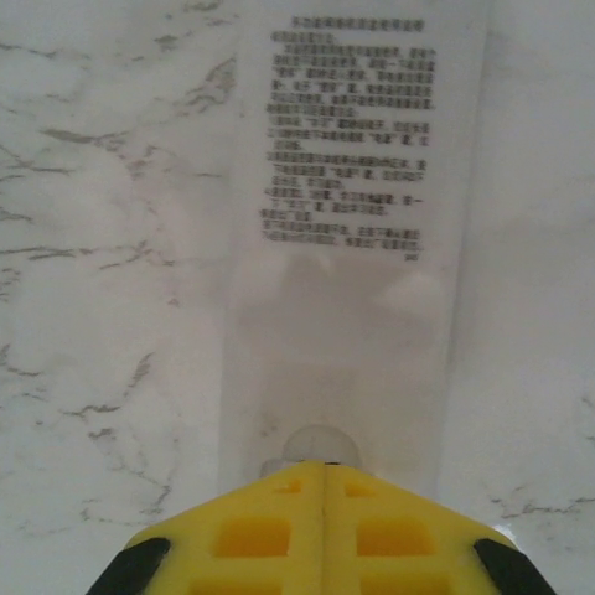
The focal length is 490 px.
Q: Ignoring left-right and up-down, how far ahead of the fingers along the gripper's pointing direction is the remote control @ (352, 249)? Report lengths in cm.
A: 2.1
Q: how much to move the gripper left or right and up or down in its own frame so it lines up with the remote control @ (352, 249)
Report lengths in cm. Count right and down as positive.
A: [0.5, -4.1]
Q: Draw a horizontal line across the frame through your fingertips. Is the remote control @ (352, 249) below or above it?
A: above
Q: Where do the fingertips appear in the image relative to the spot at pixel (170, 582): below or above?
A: above
